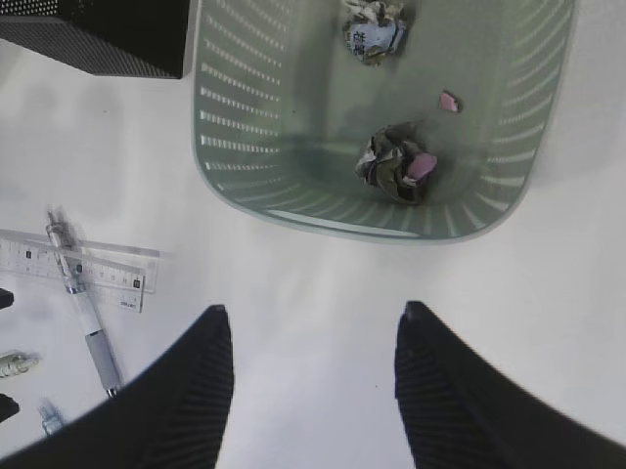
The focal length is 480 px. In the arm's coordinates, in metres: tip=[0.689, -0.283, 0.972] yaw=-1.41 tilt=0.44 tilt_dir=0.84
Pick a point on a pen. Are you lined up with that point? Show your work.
Pen: pixel (60, 234)
Spot straight below the gripper: (386, 233)
Error right in the image ~ -0.232 m
Error up in the image ~ -0.008 m
Image right, in the arm's axes = (cos(yaw), sin(yaw)) = (cos(-1.41), sin(-1.41)) = (0.160, -0.987)
Image up, in the arm's axes = (-sin(yaw), cos(yaw)) = (0.987, 0.160)
Move = error right * image right + error up * image up = -0.232 * (0.160, -0.987) + (-0.008) * (0.987, 0.160) = (-0.045, 0.228) m
Target = tip + move = (0.689, -0.283) + (-0.045, 0.228) = (0.644, -0.055) m
Length of the move = sqrt((-0.045)**2 + 0.228**2) = 0.232 m
Lined up (within 0.02 m)? 0.232 >= 0.02, so no
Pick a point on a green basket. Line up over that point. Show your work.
Green basket: pixel (290, 107)
Spot straight below the gripper: (386, 233)
Error right in the image ~ -0.061 m
Error up in the image ~ 0.077 m
Image right, in the arm's axes = (cos(yaw), sin(yaw)) = (cos(-1.41), sin(-1.41)) = (0.160, -0.987)
Image up, in the arm's axes = (-sin(yaw), cos(yaw)) = (0.987, 0.160)
Move = error right * image right + error up * image up = -0.061 * (0.160, -0.987) + 0.077 * (0.987, 0.160) = (0.066, 0.073) m
Target = tip + move = (0.689, -0.283) + (0.066, 0.073) = (0.755, -0.210) m
Length of the move = sqrt(0.066**2 + 0.073**2) = 0.098 m
Already lined up (within 0.02 m)? 0.098 >= 0.02, so no
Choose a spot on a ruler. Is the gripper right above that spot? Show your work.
Ruler: pixel (118, 273)
Spot straight below the gripper: (386, 233)
Error right in the image ~ -0.187 m
Error up in the image ~ -0.034 m
Image right, in the arm's axes = (cos(yaw), sin(yaw)) = (cos(-1.41), sin(-1.41)) = (0.160, -0.987)
Image up, in the arm's axes = (-sin(yaw), cos(yaw)) = (0.987, 0.160)
Move = error right * image right + error up * image up = -0.187 * (0.160, -0.987) + (-0.034) * (0.987, 0.160) = (-0.063, 0.179) m
Target = tip + move = (0.689, -0.283) + (-0.063, 0.179) = (0.626, -0.104) m
Length of the move = sqrt((-0.063)**2 + 0.179**2) = 0.190 m
Lined up (within 0.02 m)? 0.190 >= 0.02, so no
